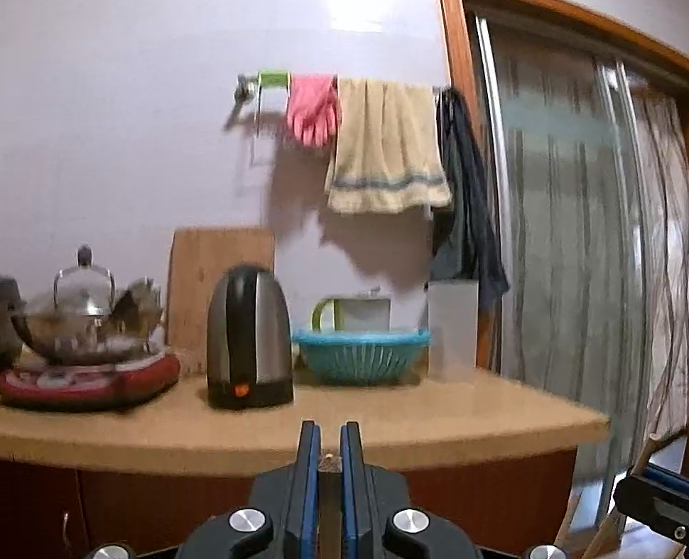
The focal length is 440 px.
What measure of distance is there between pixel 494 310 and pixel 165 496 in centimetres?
102.6

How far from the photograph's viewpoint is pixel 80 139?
1017 mm

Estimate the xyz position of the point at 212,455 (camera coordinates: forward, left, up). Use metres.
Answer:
(0.476, 0.159, -0.208)

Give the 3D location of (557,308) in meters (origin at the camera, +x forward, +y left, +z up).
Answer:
(1.463, -0.775, -0.091)

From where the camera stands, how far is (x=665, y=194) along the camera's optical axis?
1584 mm

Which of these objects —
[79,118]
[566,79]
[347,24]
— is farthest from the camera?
[566,79]

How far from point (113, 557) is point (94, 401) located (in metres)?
0.634

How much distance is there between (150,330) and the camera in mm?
785

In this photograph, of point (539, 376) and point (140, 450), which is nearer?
point (140, 450)

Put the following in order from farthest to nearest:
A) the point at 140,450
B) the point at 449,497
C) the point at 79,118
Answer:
the point at 79,118 > the point at 449,497 > the point at 140,450

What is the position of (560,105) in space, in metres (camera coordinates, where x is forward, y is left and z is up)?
(1.510, -0.859, 0.719)

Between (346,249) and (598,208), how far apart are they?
43.08 inches

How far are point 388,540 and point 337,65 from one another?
1243 millimetres

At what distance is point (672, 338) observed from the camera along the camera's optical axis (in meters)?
1.562

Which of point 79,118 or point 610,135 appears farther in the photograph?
point 610,135

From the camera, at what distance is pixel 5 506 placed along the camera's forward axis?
0.437 m

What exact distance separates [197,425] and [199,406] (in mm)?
107

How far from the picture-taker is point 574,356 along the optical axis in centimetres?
146.1

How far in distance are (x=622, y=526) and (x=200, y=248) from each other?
1.867 m

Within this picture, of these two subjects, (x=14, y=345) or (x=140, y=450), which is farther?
(x=14, y=345)

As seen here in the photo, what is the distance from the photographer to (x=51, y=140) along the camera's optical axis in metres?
1.003

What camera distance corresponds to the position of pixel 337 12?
1.140m

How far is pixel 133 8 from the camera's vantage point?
105.7 cm
